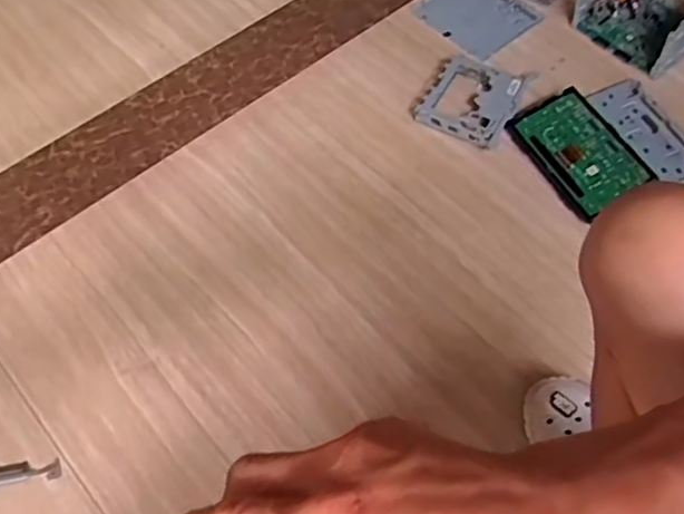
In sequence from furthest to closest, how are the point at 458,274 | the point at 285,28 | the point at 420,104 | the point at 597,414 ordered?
the point at 285,28 > the point at 420,104 > the point at 458,274 > the point at 597,414

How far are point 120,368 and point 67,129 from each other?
0.438 metres

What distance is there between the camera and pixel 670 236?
371 mm

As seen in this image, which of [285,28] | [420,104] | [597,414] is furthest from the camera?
[285,28]

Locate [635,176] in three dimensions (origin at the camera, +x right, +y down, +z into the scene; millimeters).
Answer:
(409, -112, 912)

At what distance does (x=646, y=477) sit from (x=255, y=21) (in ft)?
3.593

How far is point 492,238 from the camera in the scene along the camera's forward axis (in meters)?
0.926

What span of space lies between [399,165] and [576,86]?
0.311 metres

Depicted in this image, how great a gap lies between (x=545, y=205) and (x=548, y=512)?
0.750m

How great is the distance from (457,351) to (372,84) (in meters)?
0.477

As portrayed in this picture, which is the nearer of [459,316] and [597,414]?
[597,414]

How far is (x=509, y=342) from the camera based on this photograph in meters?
0.855

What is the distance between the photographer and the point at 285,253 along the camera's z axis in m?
0.931

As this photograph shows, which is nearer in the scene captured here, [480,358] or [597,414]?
[597,414]

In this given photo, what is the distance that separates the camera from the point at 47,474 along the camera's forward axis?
79.2cm

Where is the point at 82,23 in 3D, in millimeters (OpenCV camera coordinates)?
(-449, -405, 1208)

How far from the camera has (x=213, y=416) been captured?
0.828 m

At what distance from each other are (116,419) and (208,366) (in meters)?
0.125

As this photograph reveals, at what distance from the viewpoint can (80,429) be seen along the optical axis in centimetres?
82.1

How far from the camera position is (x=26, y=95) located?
112.3 centimetres

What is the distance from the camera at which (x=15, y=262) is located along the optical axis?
0.961 metres

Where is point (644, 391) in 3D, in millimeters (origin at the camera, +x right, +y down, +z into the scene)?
(194, 86, 415)
